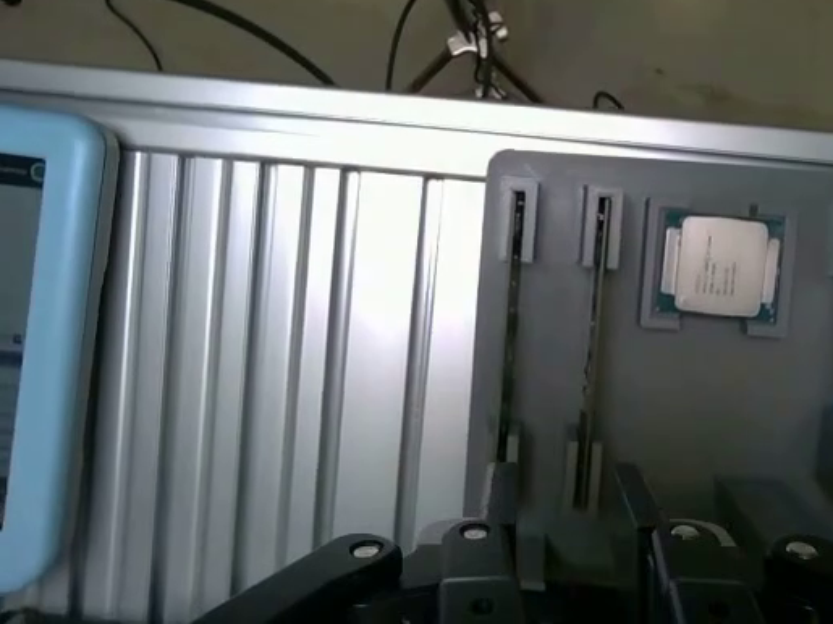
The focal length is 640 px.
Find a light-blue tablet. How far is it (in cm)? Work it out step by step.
Pixel: (55, 159)
Endpoints: (57, 113), (57, 555)
Apparent size = 555 - 113 = 442 px
Physical size ≈ 19.2 cm
Depth = focal length * physical size / apparent size = 640 * 19.2 / 442 = 27.8 cm
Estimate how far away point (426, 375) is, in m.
0.302
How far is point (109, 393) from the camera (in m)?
0.305
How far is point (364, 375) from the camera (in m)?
0.301
